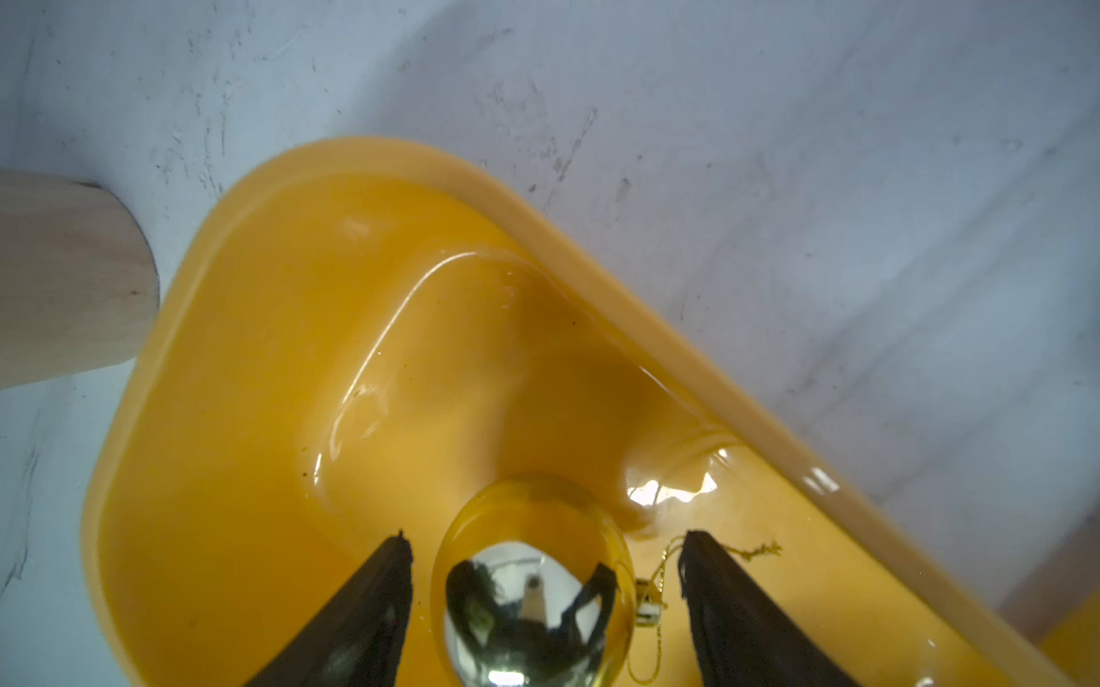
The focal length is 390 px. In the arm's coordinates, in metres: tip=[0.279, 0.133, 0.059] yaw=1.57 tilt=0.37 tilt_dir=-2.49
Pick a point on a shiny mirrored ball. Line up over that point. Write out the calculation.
Shiny mirrored ball: pixel (535, 601)
Where the gripper would land: (573, 470)
Error right in the picture ≈ -0.003 m
Error up in the picture ≈ -0.015 m
Picture right, in the arm's axes = (cos(yaw), sin(yaw)) = (cos(1.57), sin(1.57)) = (0.001, 1.000)
Picture up, in the arm's axes = (-sin(yaw), cos(yaw)) = (-1.000, 0.001)
Move = error right * picture right + error up * picture up = -0.003 * (0.001, 1.000) + (-0.015) * (-1.000, 0.001) = (0.015, -0.003) m
New position = tip + move = (0.279, 0.133) + (0.015, -0.003) = (0.294, 0.130) m
Length of the move = sqrt(0.015^2 + (-0.003)^2) = 0.015 m
Lined up already (within 0.02 m)? 0.015 < 0.02, so yes
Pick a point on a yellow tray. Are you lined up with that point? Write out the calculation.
Yellow tray: pixel (238, 356)
Where the gripper would land: (573, 470)
Error right in the picture ≈ -0.082 m
Error up in the picture ≈ 0.043 m
Picture right, in the arm's axes = (cos(yaw), sin(yaw)) = (cos(1.57), sin(1.57)) = (0.001, 1.000)
Picture up, in the arm's axes = (-sin(yaw), cos(yaw)) = (-1.000, 0.001)
Move = error right * picture right + error up * picture up = -0.082 * (0.001, 1.000) + 0.043 * (-1.000, 0.001) = (-0.043, -0.082) m
New position = tip + move = (0.279, 0.133) + (-0.043, -0.082) = (0.236, 0.051) m
Length of the move = sqrt((-0.043)^2 + (-0.082)^2) = 0.093 m
Lined up (within 0.02 m)? 0.093 >= 0.02, so no
